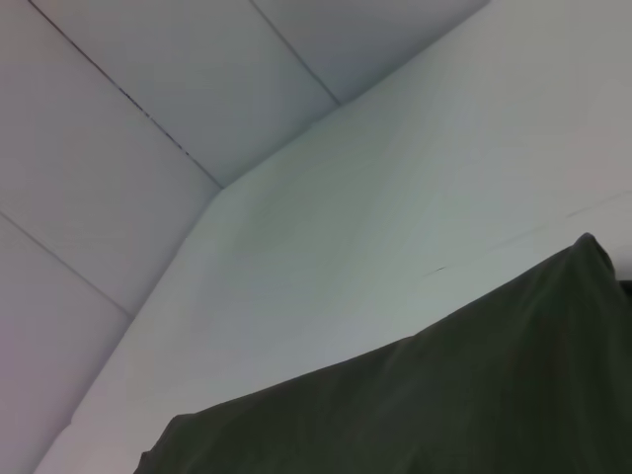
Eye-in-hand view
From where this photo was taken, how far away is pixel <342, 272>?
0.615 m.

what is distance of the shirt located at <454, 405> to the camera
0.366 m.

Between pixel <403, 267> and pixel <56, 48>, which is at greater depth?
Pixel <56, 48>.

